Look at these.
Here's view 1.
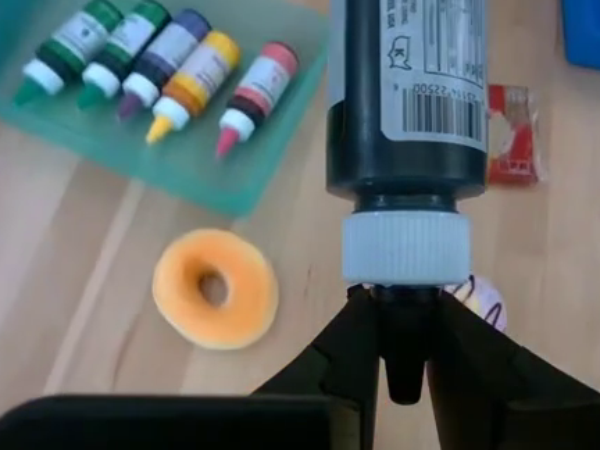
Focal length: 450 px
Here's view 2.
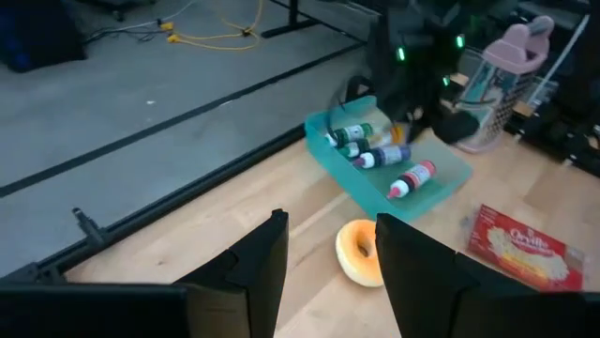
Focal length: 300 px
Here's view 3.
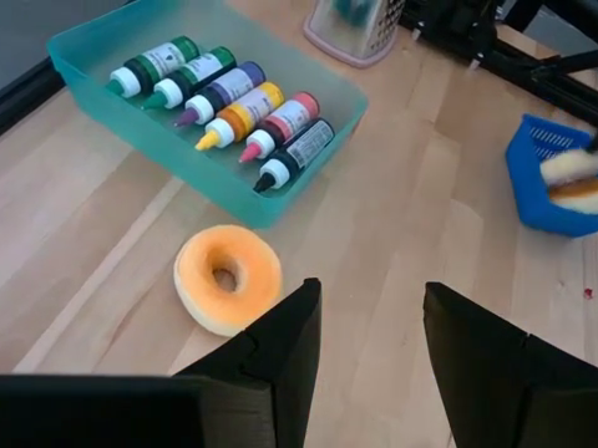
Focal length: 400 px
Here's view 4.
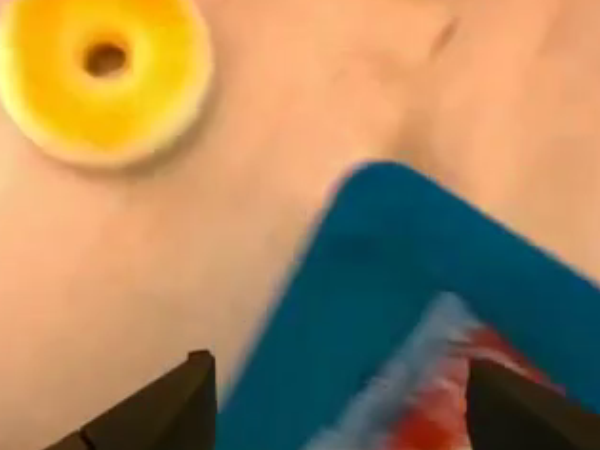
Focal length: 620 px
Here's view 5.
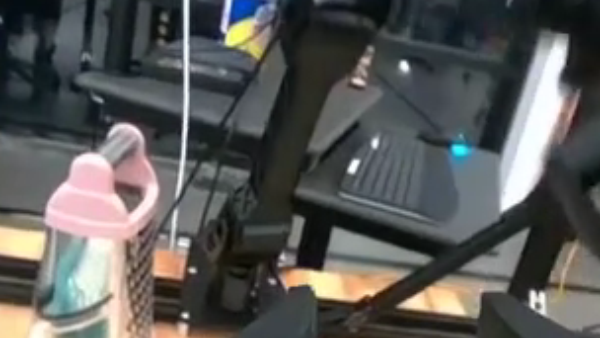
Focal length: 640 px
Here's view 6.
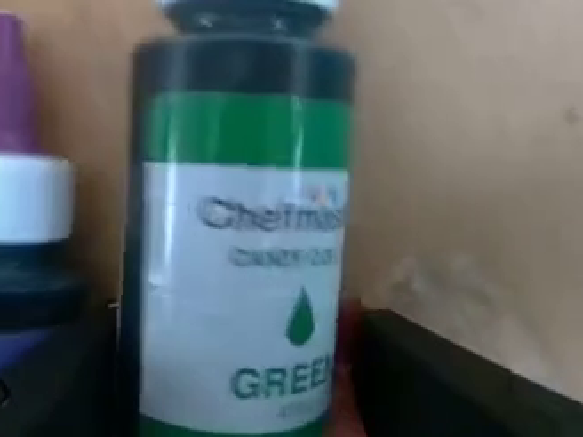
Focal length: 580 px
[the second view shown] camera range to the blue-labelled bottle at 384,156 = 22.2 inches.
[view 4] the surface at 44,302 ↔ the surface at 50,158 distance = 2.3 inches.
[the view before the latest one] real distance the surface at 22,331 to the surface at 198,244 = 9.6 inches.
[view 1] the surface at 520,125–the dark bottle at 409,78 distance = 15.3 inches.
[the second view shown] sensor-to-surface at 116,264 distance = 16.0 inches.
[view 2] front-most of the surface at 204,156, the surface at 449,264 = The surface at 449,264.
